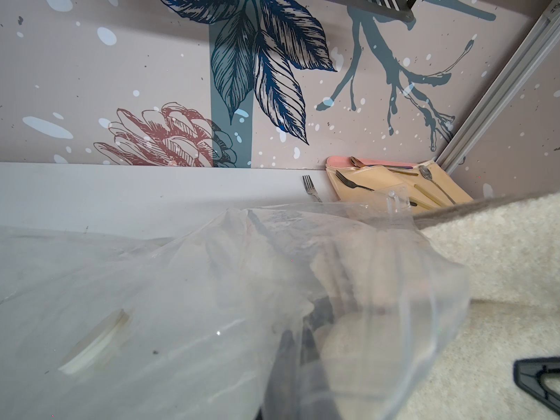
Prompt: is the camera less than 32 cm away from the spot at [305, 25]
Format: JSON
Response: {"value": false}

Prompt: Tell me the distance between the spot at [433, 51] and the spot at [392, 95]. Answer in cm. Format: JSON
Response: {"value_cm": 10.8}

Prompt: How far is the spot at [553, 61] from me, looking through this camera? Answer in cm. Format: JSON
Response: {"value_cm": 44.5}

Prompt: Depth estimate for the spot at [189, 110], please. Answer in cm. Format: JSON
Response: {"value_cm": 47.4}

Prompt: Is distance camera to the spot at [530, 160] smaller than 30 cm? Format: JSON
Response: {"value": false}

